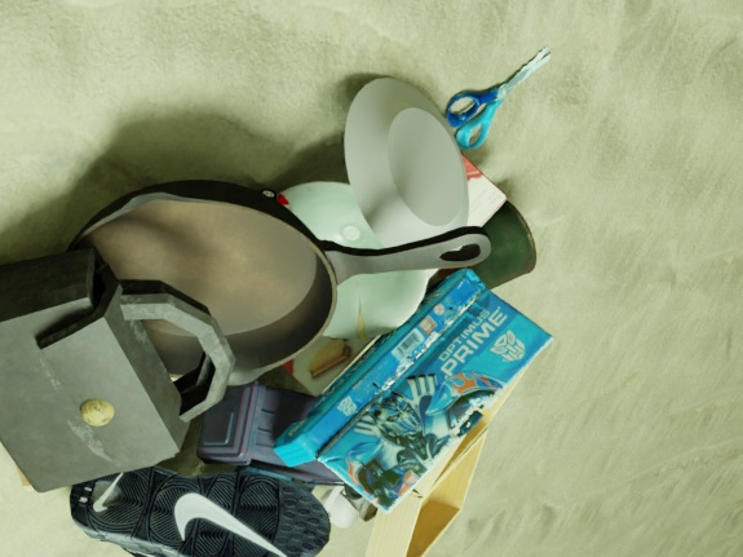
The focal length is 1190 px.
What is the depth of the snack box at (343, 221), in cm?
116.1
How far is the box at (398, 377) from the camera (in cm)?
110.3
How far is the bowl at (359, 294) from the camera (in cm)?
110.4
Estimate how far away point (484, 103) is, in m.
1.13
